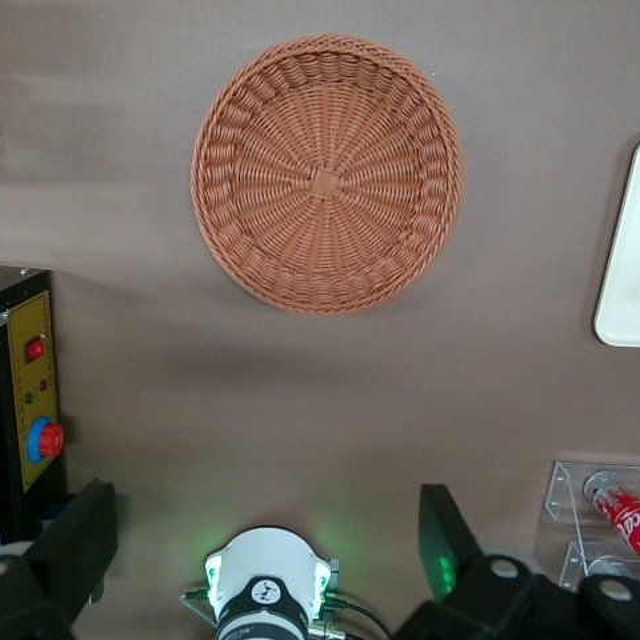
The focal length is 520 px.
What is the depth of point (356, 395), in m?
0.70
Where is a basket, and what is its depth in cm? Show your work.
Pixel: (326, 166)
Opposite edges: (326, 35), (326, 314)
Size in pixels = 314 - 35 = 279 px
True size ≈ 29.1 cm
Distance = focal length · true size / size in pixels = 520 · 29.1 / 279 = 54.2 cm
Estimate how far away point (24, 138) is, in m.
0.60
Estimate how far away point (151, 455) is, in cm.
72.8
